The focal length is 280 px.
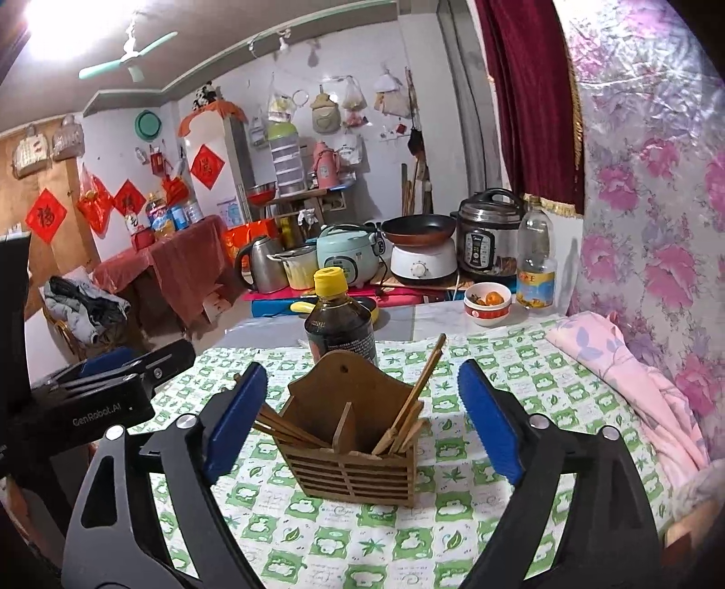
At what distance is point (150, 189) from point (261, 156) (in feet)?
4.077

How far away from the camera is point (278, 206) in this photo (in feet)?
6.997

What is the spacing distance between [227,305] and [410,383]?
6.630 feet

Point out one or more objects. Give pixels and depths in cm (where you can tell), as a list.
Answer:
- holder [354,453]: 23.4 cm
- clear bottle [537,263]
- pink cloth [635,376]

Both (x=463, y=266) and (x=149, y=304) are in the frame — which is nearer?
(x=463, y=266)

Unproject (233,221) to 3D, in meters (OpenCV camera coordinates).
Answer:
(-1.163, -0.617, 2.262)

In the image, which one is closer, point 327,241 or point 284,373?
point 284,373

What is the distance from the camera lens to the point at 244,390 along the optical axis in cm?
10.0

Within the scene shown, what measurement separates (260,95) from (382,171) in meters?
1.391

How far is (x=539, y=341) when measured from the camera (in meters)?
0.495

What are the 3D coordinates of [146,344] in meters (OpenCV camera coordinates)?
(-1.785, 0.446, 1.758)

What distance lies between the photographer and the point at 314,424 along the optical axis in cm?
30.0

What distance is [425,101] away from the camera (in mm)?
1736

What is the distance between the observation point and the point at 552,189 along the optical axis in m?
0.622

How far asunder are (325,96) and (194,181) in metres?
1.429

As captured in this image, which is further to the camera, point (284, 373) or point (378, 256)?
point (378, 256)

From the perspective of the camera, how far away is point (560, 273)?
66.9 cm

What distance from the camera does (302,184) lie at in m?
2.051
